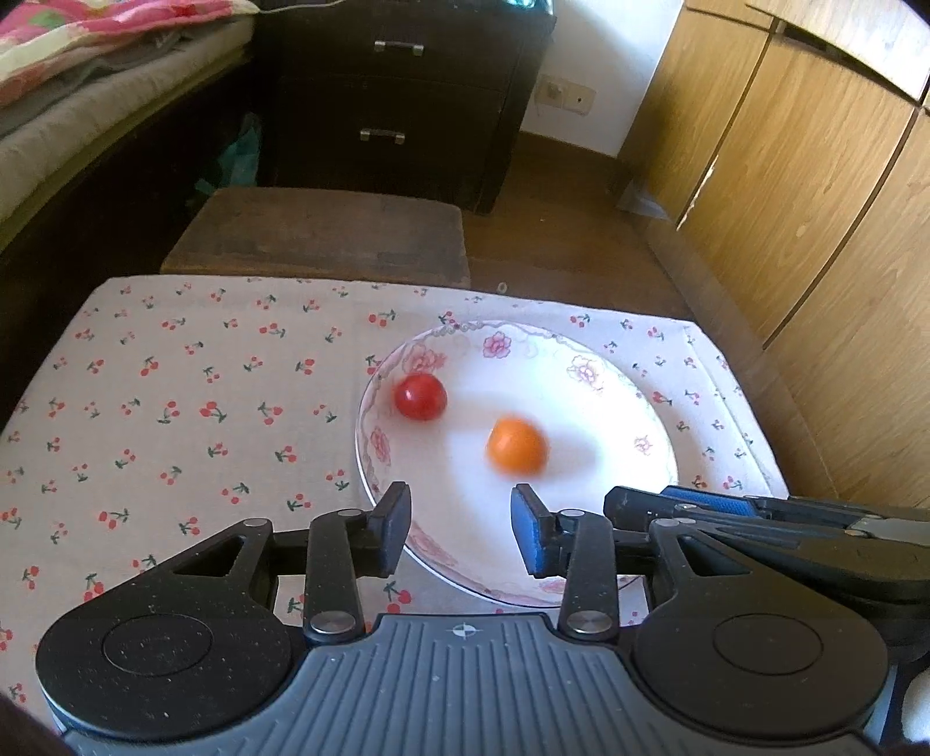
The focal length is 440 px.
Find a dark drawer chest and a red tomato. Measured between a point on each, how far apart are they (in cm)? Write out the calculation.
Dark drawer chest: at (382, 95), depth ≈ 69.9 cm
Red tomato: at (421, 397), depth ≈ 24.7 cm
Difference in the image plane ≈ 60.3 cm
Depth difference = 69.9 - 24.7 = 45.2 cm
Total distance = sqrt(difference in the image plane^2 + depth difference^2) = sqrt(60.3^2 + 45.2^2) = 75.4 cm
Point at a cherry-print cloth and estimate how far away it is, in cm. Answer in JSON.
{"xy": [189, 407], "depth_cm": 23.0}
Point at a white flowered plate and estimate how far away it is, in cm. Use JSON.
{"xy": [605, 434], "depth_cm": 27.5}
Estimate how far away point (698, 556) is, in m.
0.08
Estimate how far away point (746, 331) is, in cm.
75.3
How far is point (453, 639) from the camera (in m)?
0.06
